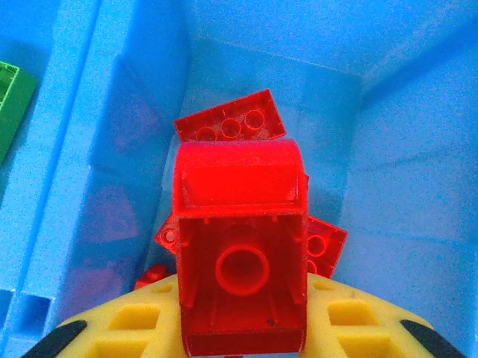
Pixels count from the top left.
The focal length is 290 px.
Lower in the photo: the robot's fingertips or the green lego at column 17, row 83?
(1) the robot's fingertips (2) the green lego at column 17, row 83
1
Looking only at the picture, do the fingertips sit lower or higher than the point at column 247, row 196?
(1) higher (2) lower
2
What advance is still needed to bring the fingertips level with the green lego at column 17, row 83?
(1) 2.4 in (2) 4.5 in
2
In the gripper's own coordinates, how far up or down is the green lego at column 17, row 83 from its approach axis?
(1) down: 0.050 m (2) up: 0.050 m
2
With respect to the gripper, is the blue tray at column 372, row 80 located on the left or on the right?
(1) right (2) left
1
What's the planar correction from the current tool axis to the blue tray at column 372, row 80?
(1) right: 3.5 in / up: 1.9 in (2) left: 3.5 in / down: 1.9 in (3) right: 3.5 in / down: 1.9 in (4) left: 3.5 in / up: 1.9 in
1
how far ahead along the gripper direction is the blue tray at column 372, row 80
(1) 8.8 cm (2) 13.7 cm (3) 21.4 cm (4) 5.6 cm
2
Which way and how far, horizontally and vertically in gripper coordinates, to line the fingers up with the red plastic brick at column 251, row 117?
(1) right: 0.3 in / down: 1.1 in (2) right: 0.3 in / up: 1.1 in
2
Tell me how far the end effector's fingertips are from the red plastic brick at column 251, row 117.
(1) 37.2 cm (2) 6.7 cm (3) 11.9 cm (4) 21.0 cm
3
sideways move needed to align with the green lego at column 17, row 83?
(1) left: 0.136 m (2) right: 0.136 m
1
